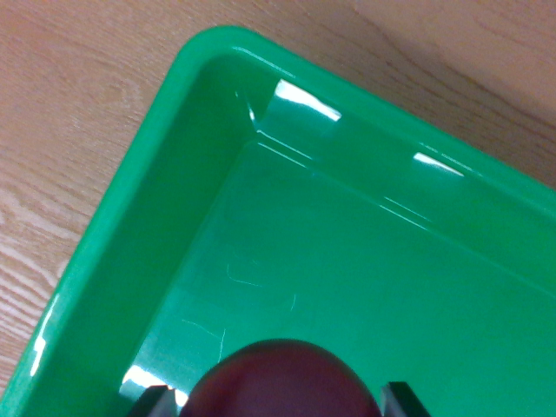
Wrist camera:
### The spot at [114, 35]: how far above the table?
approx. 0mm

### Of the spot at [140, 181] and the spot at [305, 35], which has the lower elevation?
the spot at [305, 35]

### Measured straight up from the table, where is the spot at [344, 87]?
approx. 131mm

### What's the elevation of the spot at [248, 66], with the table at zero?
approx. 125mm

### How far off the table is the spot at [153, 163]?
approx. 128mm

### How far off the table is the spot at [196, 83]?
approx. 128mm

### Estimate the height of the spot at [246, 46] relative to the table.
approx. 132mm

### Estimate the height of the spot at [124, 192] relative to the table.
approx. 132mm

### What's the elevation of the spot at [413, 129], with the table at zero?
approx. 131mm

